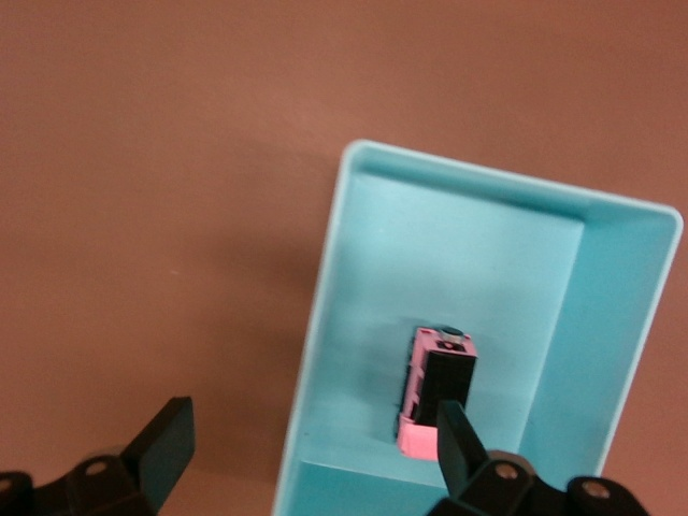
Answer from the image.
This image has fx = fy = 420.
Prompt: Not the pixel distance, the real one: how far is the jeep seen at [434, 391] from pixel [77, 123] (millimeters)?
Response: 393 mm.

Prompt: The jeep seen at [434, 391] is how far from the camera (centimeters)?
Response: 34.8 cm.

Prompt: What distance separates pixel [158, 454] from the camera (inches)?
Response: 4.8 in.

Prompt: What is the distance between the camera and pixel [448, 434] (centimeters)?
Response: 12.9 cm.

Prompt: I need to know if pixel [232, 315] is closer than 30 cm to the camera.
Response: No.

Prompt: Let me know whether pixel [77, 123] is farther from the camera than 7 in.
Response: Yes.

